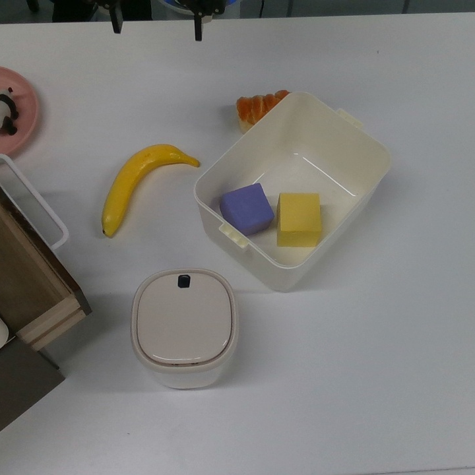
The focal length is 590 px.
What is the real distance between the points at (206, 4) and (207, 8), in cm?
0.4
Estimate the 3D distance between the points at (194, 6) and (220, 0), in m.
0.030
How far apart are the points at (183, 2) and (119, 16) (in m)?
0.090
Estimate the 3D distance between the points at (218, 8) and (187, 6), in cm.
3.3
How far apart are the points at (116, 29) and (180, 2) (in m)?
0.094
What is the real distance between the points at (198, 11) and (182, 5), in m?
0.020
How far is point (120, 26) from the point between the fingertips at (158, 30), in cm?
4.2
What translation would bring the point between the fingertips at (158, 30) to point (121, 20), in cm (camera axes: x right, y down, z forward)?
-4.2, -1.0, -0.3
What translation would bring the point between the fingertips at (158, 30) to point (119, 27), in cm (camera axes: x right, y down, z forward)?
-4.3, 0.0, -0.9
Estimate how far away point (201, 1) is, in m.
0.631
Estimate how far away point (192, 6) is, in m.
0.624
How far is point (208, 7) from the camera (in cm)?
62.9
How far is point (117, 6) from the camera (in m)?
0.647
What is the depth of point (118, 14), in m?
0.655
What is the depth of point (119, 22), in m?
0.664
